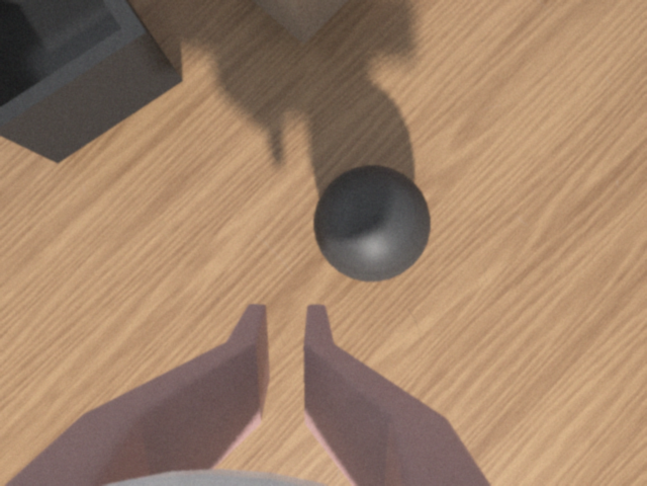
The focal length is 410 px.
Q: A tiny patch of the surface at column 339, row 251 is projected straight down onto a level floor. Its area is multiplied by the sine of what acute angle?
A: 38 deg
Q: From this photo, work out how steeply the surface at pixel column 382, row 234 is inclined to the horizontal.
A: 23 deg
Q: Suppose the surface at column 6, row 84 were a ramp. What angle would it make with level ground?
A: 90 deg
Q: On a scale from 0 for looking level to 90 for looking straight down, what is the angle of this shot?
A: 80 deg
